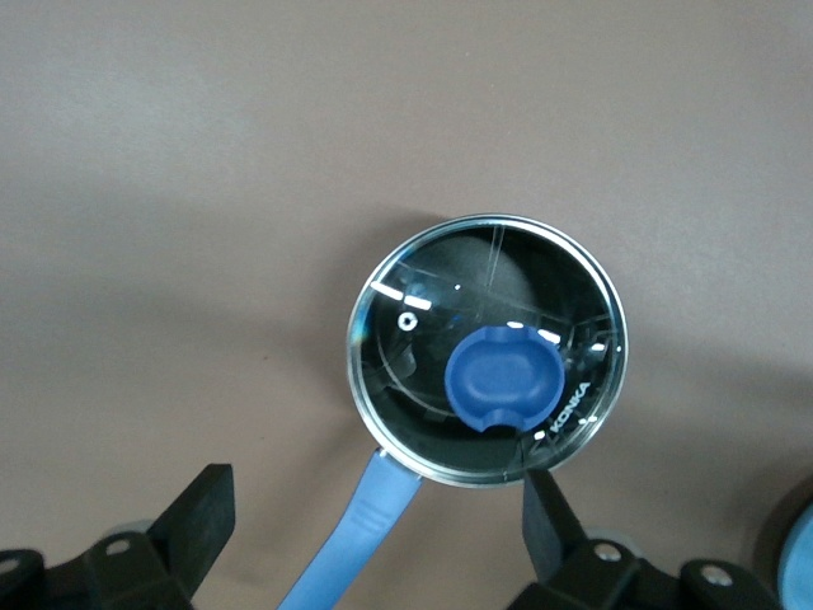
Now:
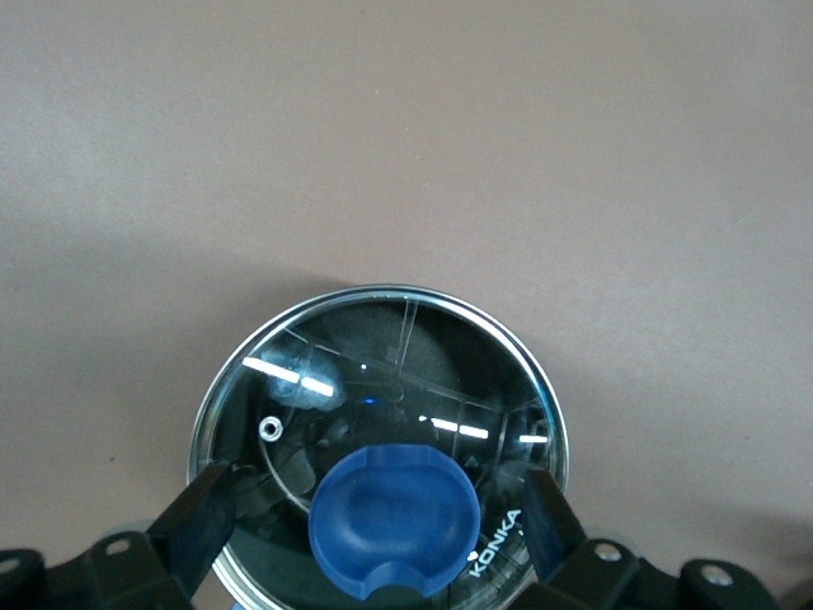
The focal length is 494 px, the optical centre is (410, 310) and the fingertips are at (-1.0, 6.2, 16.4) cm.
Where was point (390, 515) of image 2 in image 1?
[500, 376]
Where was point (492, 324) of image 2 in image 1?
[565, 240]
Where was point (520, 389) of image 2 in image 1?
[586, 303]
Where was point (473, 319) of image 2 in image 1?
[549, 237]
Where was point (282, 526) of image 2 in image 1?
[392, 403]
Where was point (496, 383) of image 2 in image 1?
[566, 300]
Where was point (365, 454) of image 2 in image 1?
[483, 331]
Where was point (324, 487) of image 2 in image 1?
[455, 355]
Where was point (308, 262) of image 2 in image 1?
[411, 201]
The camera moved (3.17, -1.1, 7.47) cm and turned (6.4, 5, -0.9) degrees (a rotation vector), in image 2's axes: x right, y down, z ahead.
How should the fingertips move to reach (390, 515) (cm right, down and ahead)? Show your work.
In image 1: (500, 376)
Lens distortion: small
With the camera's turn undone = (500, 376) rotated by (-6.4, -5, 0.9) degrees = (456, 433)
Shift in y = 433 - 515 = -82 px
Pixels from centre = 433 - 310 = 123 px
Depth = (focal length * move down - pixels from centre * move ahead) / shift = (494 * (-1.1) - 123 * 7.47) / (-82) = (-543.4 - 918.81) / (-82) = -1462.21 / (-82) = 17.8 cm
Right of the camera = (x - centre x) * depth / focal length = (390 - 410) * 17.8 / 494 = -0.7 cm
Down from the camera = (y - centre y) * depth / focal length = (515 - 310) * 17.8 / 494 = 7.4 cm
Offset = (right, down, depth) - fingertips = (-0.7, 7.4, 17.8) - (-1.0, 6.2, 16.4) = (0.3, 1.2, 1.4) cm
Between the fingers? maybe
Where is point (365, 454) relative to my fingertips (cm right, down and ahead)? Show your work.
In image 1: (483, 331)
Lens distortion: small
With the camera's turn undone = (483, 331) rotated by (-6.4, -5, 0.9) degrees = (439, 387)
Shift in x = 439 - 365 = 74 px
Pixels from centre = 439 - 410 = 29 px
Depth = (focal length * move right - pixels from centre * move ahead) / shift = (494 * 3.17 - 29 * 7.47) / 74 = (1565.98 - 216.63) / 74 = 1349.35 / 74 = 18.2 cm
Right of the camera = (x - centre x) * depth / focal length = (365 - 410) * 18.2 / 494 = -1.7 cm
Down from the camera = (y - centre y) * depth / focal length = (454 - 310) * 18.2 / 494 = 5.3 cm
Offset = (right, down, depth) - fingertips = (-1.7, 5.3, 18.2) - (-1.0, 6.2, 16.4) = (-0.7, -0.9, 1.8) cm
Between the fingers? no
